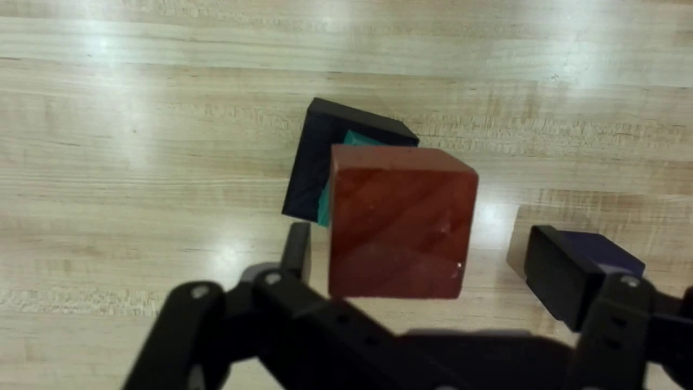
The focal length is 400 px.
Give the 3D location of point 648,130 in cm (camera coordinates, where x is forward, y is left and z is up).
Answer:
(28.9, -22.0, 4.7)

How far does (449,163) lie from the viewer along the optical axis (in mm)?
145

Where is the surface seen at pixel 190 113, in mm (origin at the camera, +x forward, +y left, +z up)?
(289, 114, 59)

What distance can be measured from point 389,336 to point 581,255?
8.3 cm

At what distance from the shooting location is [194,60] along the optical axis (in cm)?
27.7

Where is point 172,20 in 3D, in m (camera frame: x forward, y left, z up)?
(0.269, 0.118, 0.118)

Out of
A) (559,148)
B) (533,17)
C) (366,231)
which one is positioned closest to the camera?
(366,231)

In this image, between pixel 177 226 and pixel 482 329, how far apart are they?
0.268 meters

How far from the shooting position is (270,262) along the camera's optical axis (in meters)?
0.328

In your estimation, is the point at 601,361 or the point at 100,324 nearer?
the point at 601,361

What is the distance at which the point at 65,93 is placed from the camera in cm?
28.5

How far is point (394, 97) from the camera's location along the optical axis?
28.4 cm

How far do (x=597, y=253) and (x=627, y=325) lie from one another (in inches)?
8.71

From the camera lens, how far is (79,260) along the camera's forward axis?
0.329m

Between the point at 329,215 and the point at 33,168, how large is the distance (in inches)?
11.07

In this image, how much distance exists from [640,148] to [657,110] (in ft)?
0.094

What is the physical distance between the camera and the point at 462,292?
0.335 m

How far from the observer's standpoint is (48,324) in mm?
349

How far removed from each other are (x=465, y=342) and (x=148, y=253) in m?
0.302

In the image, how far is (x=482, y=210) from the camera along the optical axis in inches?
12.24

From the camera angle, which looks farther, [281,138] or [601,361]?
[281,138]

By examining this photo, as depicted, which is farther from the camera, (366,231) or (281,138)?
(281,138)

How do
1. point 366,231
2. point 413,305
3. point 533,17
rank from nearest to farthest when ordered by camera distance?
point 366,231 < point 533,17 < point 413,305
